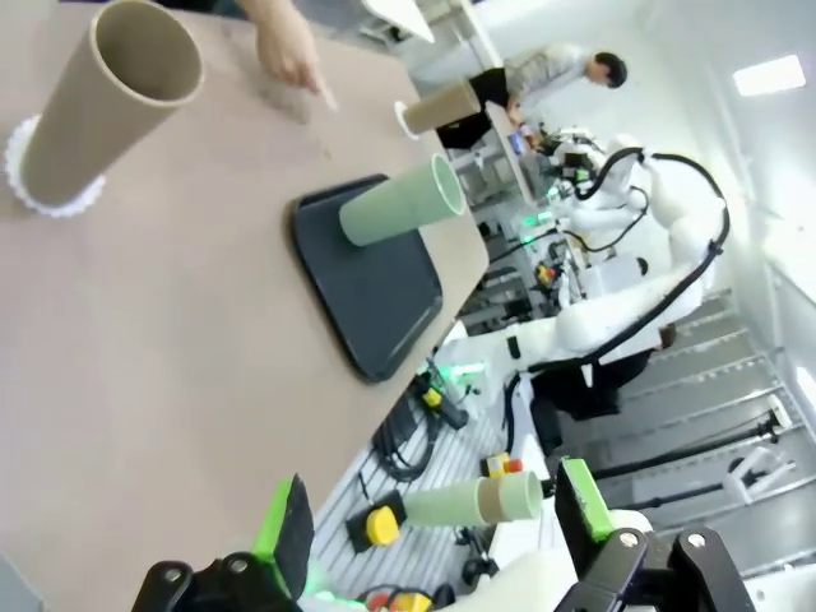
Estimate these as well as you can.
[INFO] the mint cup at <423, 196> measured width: 7.2cm
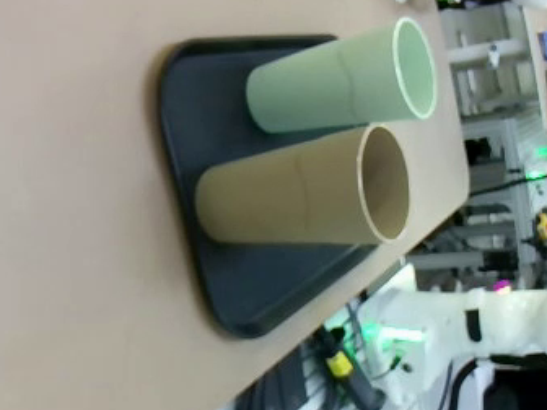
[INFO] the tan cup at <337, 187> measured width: 7.2cm
